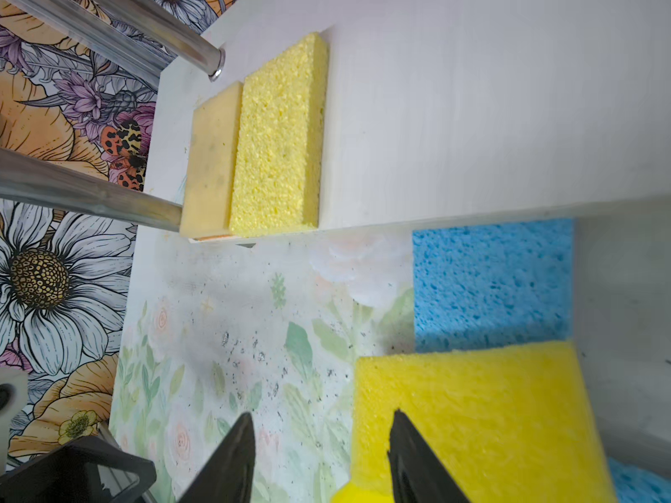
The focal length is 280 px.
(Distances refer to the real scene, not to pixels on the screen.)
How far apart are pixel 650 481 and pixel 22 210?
77.3 cm

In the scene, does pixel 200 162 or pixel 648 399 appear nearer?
pixel 648 399

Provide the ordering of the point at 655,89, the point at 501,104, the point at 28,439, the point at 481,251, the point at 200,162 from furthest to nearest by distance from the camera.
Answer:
the point at 28,439
the point at 200,162
the point at 481,251
the point at 501,104
the point at 655,89

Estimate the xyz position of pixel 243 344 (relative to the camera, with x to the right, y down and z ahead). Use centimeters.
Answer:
(-10.4, 9.9, 31.0)

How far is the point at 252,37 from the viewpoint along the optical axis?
0.866 ft

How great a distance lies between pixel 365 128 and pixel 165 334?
1.410ft

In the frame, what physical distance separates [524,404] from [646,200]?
0.272 feet

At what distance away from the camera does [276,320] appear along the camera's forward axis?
0.284 m

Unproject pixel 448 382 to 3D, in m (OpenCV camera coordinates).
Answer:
(0.058, 0.063, 0.145)

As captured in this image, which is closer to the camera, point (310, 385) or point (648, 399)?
point (648, 399)

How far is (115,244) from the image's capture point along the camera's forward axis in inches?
22.65

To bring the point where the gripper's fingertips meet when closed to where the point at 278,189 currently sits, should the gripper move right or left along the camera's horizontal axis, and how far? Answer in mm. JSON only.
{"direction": "left", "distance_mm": 35}

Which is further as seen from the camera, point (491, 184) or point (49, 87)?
point (49, 87)

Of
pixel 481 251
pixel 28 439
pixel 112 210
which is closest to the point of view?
pixel 481 251

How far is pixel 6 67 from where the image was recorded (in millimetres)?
449

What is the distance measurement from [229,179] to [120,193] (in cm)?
9.1

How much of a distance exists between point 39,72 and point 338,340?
2.243 feet

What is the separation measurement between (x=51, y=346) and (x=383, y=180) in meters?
0.680

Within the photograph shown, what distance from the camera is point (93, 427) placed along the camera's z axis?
54.1 cm

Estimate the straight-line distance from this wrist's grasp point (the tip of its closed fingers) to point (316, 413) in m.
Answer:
0.167

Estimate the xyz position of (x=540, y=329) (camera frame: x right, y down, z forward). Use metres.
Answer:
(0.098, 0.035, 0.140)

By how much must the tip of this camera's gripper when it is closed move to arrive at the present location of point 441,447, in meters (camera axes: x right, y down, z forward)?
(0.056, 0.035, 0.044)

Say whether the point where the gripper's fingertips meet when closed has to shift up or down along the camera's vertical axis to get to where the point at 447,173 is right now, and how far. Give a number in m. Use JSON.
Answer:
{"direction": "up", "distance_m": 0.089}

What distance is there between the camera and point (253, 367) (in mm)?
295

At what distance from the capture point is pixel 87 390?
1.749 feet

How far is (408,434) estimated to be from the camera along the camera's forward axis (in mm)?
79

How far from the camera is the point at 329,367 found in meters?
0.239
